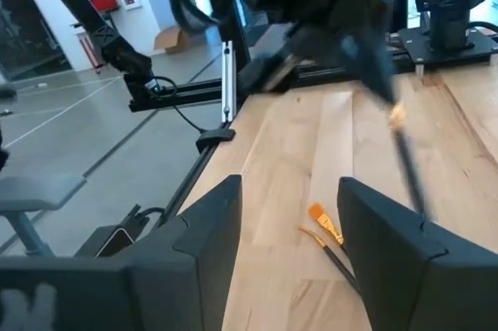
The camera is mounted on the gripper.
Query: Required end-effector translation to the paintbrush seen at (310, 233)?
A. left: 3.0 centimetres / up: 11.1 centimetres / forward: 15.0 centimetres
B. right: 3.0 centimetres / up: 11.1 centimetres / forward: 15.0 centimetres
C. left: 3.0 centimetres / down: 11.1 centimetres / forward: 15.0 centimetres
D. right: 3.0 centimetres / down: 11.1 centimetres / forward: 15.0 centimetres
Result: D
